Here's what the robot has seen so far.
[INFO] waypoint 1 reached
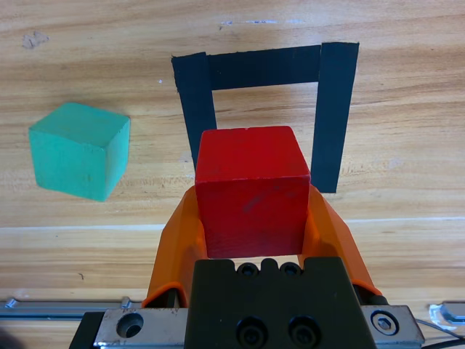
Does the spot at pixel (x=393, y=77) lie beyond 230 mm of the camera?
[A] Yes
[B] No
[B]
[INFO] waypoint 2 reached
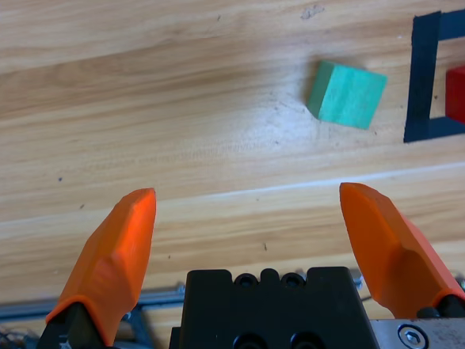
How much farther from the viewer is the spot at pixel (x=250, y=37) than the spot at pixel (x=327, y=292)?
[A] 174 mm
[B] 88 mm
[A]
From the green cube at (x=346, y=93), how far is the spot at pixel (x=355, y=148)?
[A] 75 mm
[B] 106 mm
[A]
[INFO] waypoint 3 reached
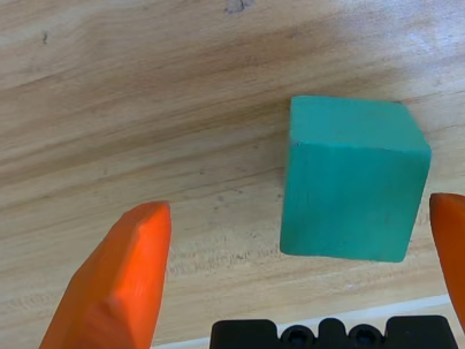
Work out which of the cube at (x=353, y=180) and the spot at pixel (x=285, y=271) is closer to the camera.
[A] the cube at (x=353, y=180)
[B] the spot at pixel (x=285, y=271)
[A]
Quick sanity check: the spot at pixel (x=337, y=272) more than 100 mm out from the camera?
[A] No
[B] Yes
[B]
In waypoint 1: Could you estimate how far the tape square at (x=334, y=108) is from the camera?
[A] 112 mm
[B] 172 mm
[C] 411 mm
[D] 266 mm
[B]
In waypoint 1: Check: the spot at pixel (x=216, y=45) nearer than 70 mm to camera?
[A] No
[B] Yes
[A]
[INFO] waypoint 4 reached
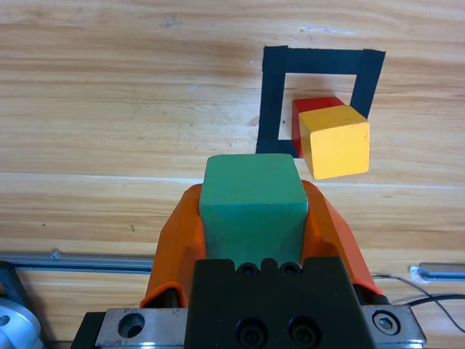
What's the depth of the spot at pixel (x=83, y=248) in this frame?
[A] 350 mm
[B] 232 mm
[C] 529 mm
[A]
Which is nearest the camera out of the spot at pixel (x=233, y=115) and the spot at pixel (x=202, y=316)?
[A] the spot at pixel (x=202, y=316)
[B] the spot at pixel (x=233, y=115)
[A]
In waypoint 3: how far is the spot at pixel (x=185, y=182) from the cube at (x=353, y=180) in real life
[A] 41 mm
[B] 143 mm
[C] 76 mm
[C]
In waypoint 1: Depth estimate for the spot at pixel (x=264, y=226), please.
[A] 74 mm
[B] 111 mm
[B]
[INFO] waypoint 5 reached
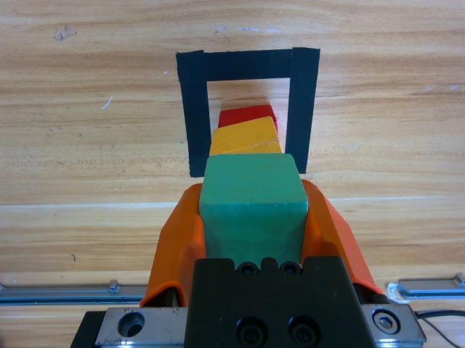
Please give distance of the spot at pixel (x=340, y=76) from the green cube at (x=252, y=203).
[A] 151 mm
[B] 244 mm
[A]
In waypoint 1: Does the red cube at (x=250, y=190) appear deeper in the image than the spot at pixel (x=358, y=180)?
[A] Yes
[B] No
[B]
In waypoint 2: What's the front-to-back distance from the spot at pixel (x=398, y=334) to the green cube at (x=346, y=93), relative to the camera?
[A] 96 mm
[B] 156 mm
[B]
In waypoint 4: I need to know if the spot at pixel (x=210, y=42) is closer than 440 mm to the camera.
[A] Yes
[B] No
[A]
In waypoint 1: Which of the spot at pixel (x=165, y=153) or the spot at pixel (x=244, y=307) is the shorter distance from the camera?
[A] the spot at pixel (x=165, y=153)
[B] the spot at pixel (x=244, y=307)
[B]
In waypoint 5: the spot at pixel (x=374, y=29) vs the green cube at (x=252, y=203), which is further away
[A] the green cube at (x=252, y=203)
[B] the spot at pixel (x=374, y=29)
[B]
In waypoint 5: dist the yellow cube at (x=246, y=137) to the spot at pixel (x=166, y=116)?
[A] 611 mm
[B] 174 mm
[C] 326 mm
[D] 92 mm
[D]
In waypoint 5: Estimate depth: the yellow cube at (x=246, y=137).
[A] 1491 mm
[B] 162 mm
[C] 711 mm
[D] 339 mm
[B]
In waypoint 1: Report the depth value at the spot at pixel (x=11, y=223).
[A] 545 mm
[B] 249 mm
[B]
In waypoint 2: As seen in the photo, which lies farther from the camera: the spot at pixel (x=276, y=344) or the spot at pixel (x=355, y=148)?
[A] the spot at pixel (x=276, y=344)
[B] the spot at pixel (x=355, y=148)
[B]
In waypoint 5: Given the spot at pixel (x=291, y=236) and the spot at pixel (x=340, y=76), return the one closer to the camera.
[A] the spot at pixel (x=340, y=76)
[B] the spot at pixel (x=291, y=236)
[B]
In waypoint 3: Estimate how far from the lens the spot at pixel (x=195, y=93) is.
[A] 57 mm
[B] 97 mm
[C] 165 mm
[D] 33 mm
[C]
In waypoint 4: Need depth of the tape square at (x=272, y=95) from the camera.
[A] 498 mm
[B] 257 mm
[B]
